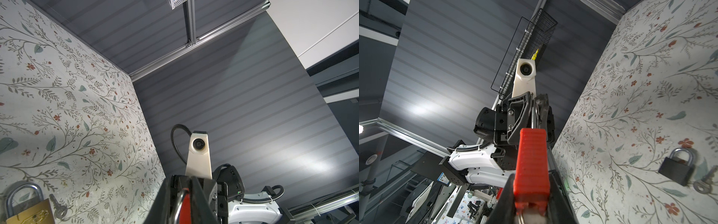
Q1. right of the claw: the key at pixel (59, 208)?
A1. no

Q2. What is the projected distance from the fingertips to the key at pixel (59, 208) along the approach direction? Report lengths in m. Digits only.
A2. 0.068

